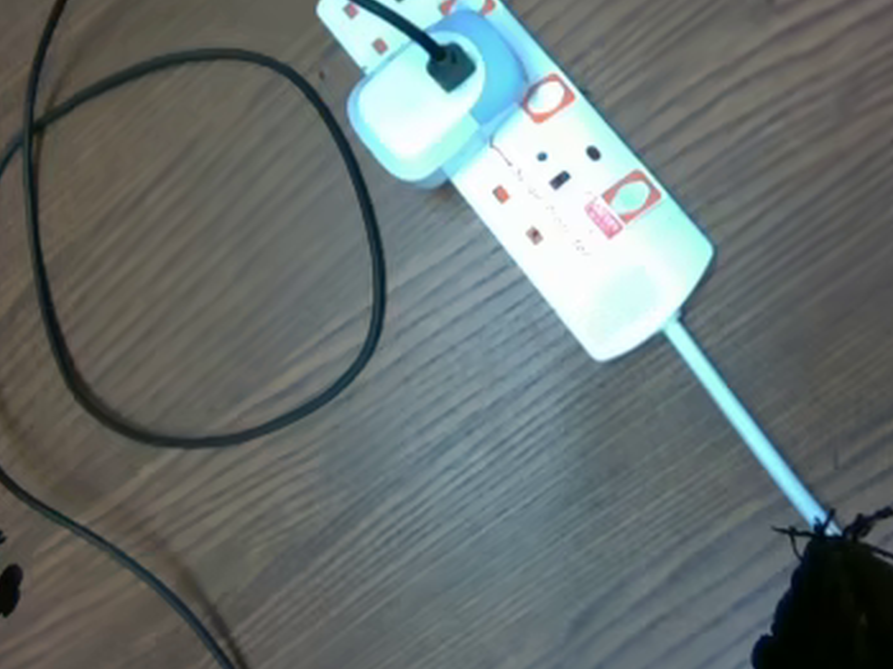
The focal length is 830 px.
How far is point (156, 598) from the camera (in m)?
0.409
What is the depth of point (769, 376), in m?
0.339
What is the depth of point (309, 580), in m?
0.388
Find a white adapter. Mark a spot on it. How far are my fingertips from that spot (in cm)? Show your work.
Where the fingertips would meet: at (391, 576), depth ≈ 9.5 cm
White adapter: at (511, 136), depth ≈ 34.6 cm
Forward = object depth − fingertip depth = 34.6 − 9.5 = 25.1 cm
Right of the fingertips ≈ 5.0 cm
Down from the fingertips ≈ -9.1 cm
Total distance = √(forward² + right² + down²) = √(25.1² + 5.0² + (-9.1)²) = 27.2 cm
